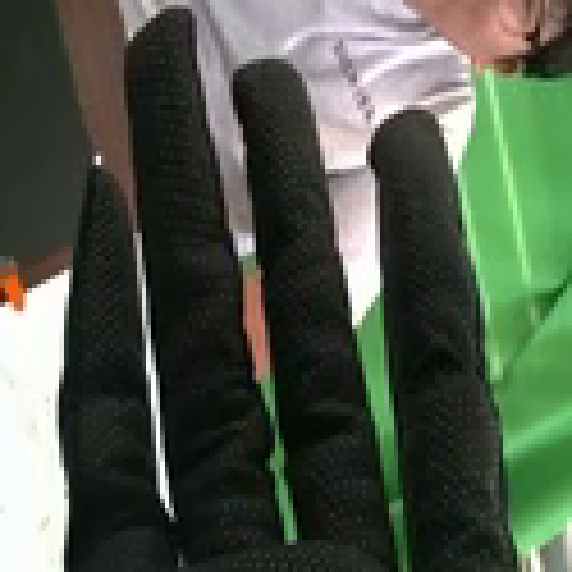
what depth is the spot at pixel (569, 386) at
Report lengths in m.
about 1.483 m
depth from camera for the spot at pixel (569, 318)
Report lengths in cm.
about 146.8 cm
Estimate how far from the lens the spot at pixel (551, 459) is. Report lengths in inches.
about 59.3 in
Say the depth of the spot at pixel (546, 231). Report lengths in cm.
about 145.9 cm
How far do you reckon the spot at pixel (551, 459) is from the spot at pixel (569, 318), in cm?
about 24.4 cm
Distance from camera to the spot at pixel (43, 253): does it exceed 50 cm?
no
